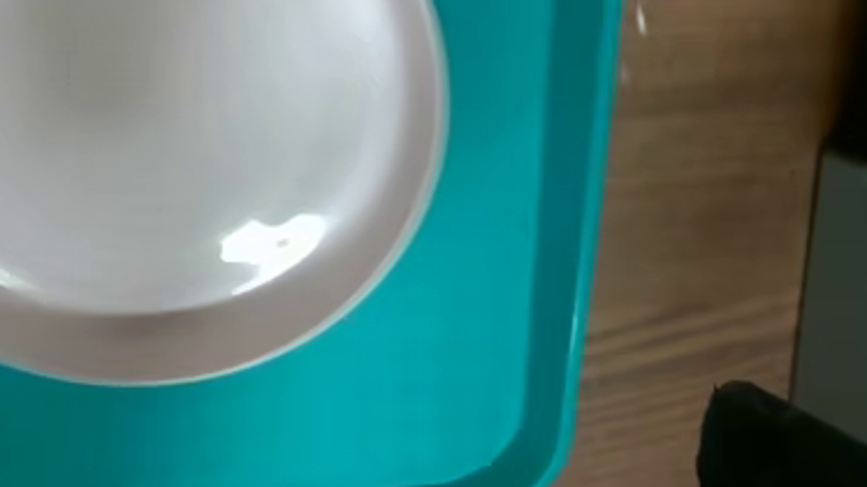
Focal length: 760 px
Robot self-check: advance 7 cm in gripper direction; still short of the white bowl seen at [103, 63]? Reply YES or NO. YES
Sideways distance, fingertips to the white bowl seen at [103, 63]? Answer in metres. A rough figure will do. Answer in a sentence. The left-right offset of the white bowl seen at [103, 63] with respect to the end effector is 0.07 m left.
